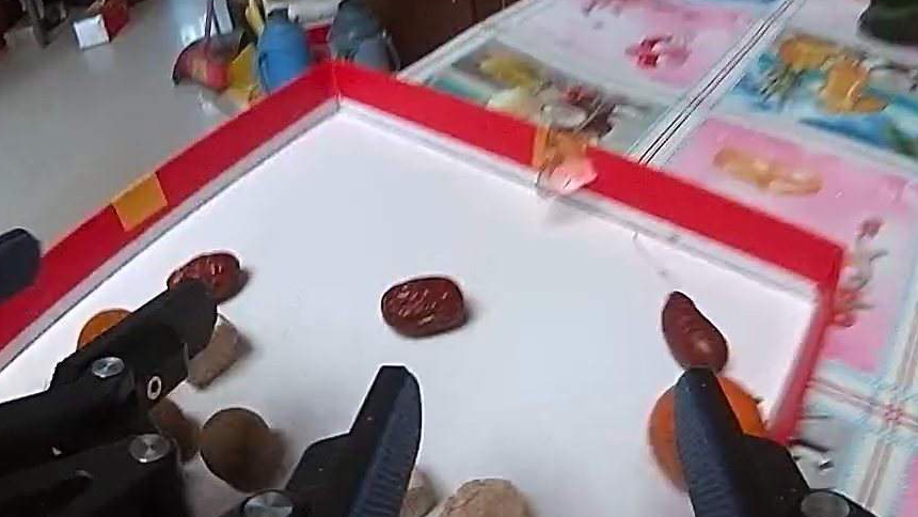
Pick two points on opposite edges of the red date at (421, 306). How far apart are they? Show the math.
Real size ~ 2.9 cm
Opposite edges: (381, 315), (464, 298)
Apparent size = sqrt((464 - 381)**2 + (315 - 298)**2) = 85 px
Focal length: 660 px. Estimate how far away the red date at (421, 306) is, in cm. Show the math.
Distance = focal length * real size / apparent size = 660 * 2.9 / 85 = 22.5 cm
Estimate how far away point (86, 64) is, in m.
2.374
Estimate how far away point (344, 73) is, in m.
0.321
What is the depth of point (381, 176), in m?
0.293
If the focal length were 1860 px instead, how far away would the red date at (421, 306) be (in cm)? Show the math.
Distance = focal length * real size / apparent size = 1860 * 2.9 / 85 = 63.5 cm
